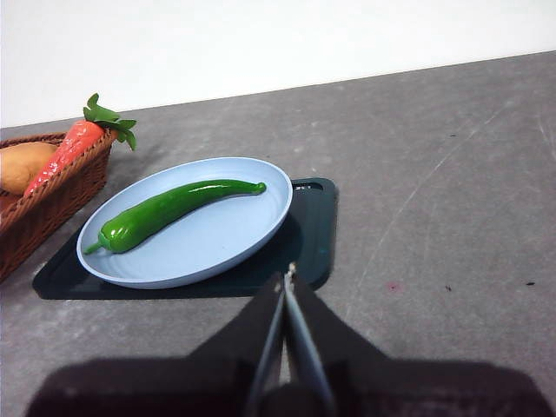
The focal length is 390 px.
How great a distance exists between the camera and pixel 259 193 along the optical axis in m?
0.403

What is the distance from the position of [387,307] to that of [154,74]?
653 mm

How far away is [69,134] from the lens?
469 millimetres

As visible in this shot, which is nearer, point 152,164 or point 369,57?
point 152,164

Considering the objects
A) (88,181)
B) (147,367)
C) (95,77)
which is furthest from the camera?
(95,77)

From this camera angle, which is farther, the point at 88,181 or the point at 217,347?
the point at 88,181

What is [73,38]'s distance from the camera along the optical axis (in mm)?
720

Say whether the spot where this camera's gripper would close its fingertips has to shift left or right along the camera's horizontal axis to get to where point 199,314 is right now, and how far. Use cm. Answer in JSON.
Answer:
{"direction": "left", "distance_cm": 6.4}

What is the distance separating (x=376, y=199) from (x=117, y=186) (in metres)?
0.331

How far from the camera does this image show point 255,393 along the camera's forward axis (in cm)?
7.7

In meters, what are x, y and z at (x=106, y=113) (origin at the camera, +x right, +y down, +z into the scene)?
(-0.224, -0.118, 0.494)

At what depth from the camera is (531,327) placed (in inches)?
9.25

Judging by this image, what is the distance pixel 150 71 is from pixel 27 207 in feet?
1.477

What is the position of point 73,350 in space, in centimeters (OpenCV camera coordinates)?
(-15.3, 10.4, 28.5)

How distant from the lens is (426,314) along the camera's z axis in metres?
0.256

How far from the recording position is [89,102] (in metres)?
0.489

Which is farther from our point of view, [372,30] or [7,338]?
[372,30]

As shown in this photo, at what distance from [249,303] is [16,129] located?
924 millimetres

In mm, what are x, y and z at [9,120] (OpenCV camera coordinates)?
(-581, -183, 826)

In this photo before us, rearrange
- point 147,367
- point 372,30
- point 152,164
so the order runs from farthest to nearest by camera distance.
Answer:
point 372,30 > point 152,164 > point 147,367

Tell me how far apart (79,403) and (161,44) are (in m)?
0.755

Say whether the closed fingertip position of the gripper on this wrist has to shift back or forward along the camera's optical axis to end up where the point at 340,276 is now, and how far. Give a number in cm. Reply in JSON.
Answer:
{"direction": "forward", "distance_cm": 16.6}

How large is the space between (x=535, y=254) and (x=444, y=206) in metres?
0.084

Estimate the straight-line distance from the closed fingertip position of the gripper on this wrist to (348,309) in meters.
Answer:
0.151

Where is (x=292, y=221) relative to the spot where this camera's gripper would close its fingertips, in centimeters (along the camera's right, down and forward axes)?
(0.7, -1.3, 23.5)

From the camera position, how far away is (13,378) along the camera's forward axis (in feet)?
0.894

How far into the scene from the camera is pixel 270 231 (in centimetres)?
31.2
